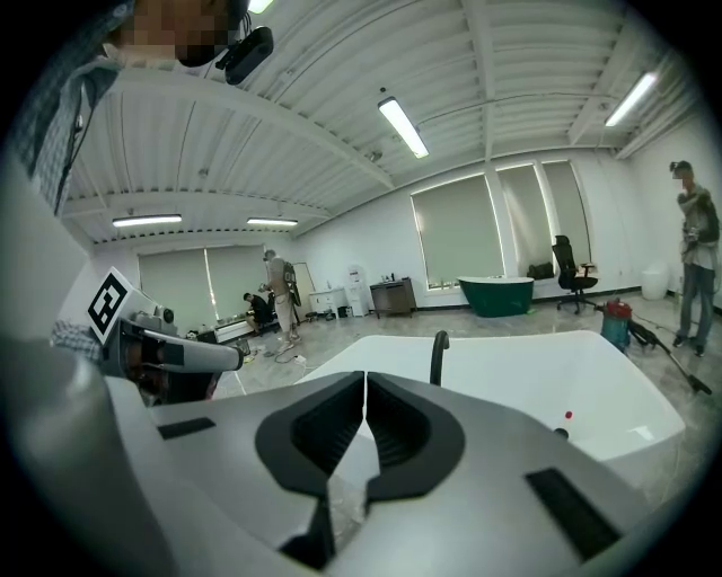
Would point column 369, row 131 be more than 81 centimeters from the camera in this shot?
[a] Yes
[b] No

a

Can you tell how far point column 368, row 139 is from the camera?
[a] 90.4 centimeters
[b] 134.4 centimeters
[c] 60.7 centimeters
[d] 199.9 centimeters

d

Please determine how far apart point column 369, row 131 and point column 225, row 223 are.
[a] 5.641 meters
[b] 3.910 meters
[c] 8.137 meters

b

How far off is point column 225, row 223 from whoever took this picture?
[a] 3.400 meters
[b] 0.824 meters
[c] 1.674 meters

a

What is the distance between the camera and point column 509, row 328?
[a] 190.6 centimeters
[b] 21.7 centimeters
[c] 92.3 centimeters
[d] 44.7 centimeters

a

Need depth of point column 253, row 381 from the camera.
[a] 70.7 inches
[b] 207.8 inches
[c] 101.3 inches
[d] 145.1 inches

a

